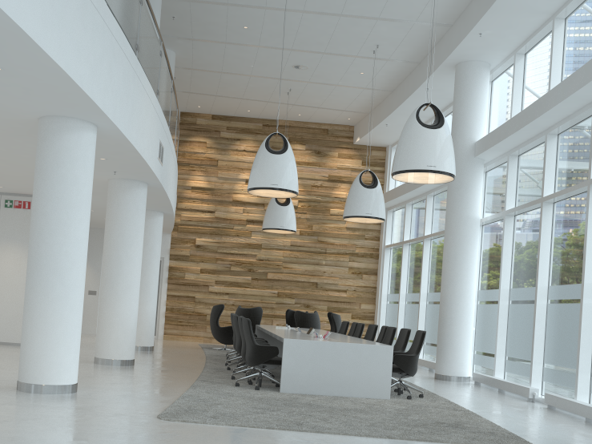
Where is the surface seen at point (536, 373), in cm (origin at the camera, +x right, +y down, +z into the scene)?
(379, 240, 1119)

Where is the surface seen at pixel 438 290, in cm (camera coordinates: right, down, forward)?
(336, 163, 1686)

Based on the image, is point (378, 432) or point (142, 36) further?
point (142, 36)

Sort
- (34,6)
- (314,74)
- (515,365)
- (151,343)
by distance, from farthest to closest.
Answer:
(314,74), (151,343), (515,365), (34,6)

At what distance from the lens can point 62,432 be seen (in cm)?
555

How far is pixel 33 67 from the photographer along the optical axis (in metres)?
6.37

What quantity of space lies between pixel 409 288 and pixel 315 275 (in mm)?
3145

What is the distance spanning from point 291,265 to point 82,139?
13.2m

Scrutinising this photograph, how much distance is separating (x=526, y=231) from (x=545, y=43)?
3.18 m

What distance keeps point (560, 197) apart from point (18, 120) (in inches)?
306

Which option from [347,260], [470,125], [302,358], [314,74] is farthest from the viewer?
[347,260]

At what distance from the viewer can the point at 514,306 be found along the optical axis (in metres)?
12.6

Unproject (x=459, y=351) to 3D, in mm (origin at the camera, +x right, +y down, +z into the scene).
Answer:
(3101, 2458, 13453)

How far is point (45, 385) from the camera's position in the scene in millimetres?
7619

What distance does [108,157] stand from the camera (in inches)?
399

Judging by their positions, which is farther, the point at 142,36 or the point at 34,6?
the point at 142,36

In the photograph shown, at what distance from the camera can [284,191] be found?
11902mm

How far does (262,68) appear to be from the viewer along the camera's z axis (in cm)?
1700

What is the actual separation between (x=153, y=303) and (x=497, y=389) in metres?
7.46

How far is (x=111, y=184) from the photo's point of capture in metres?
11.9

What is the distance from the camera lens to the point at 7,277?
46.6 feet

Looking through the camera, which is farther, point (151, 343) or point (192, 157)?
point (192, 157)

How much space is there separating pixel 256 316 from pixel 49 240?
354 inches
